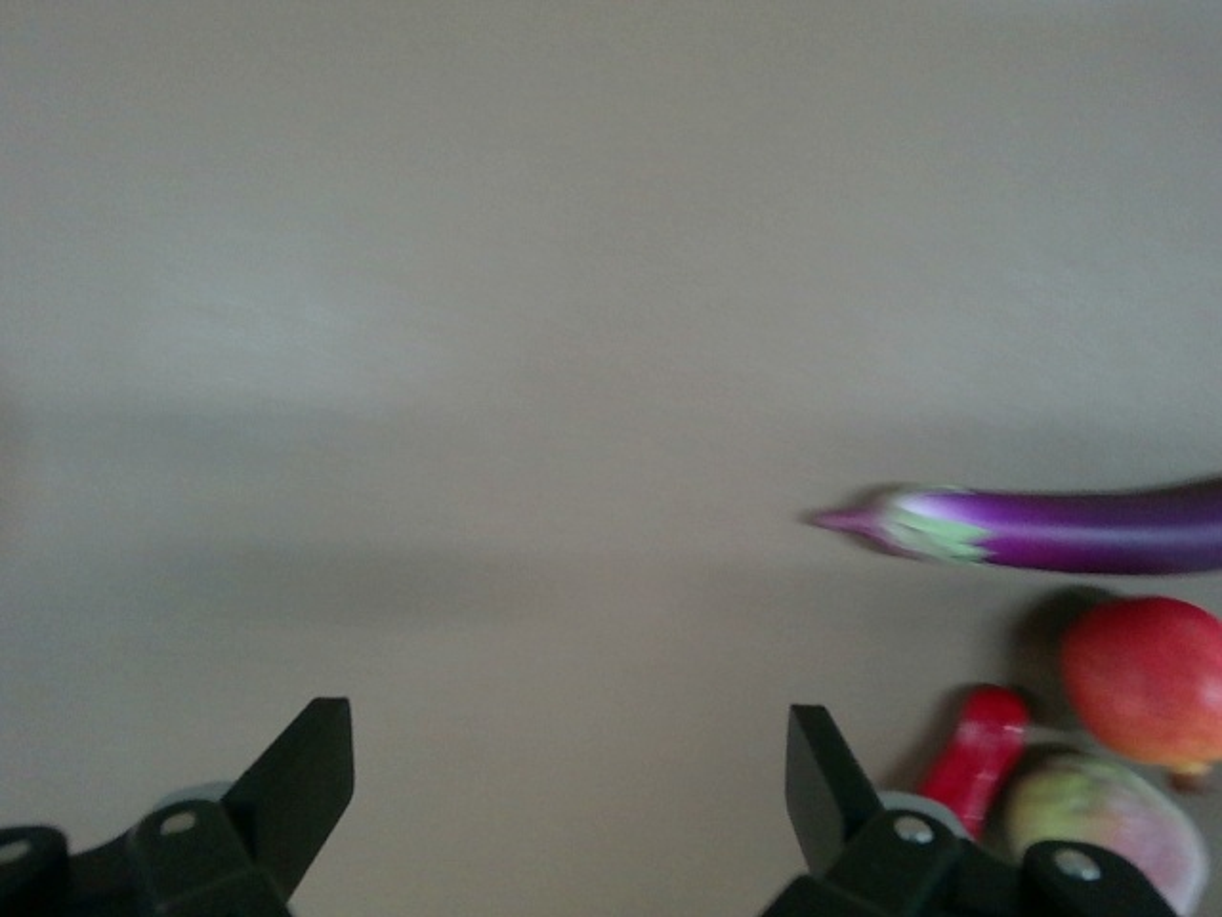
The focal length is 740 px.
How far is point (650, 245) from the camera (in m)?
0.371
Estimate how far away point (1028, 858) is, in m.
0.098
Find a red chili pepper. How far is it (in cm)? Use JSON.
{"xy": [978, 759], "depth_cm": 36.5}
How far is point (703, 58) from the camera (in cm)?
35.9
